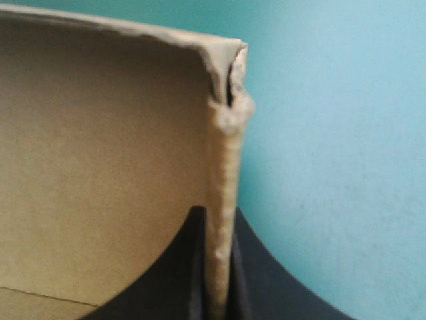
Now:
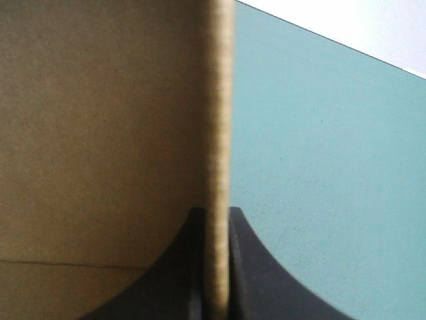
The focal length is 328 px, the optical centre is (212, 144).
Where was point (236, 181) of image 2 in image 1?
[334, 159]
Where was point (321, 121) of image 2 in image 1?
out of view
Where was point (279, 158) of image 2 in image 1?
[422, 115]
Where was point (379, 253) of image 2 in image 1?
out of view
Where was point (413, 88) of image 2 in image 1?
out of view
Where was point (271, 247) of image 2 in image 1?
[411, 283]
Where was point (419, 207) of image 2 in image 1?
out of view
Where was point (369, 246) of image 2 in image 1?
out of view
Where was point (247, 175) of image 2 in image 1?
[355, 148]
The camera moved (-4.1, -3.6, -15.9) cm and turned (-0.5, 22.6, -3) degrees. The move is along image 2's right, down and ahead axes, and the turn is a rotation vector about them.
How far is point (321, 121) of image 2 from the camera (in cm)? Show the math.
Match in image 1: out of view, so can't triangulate
Depth ≈ 46.4 cm
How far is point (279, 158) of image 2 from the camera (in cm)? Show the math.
Match in image 1: (422, 115)
Lens distortion: small
With the camera's turn undone = (422, 115) rotated by (0.5, -22.6, 3) degrees = (271, 123)
Parallax in y = 123 - 158 = -35 px
Pixels from centre = 123 - 144 = -21 px
Depth = (focal length · move down - pixels from centre · move ahead) / parallax = (328 · (-3.6) - (-21) · (-15.9)) / (-35) = (-1180.8 - 333.9) / (-35) = -1514.7 / (-35) = 43.3 cm
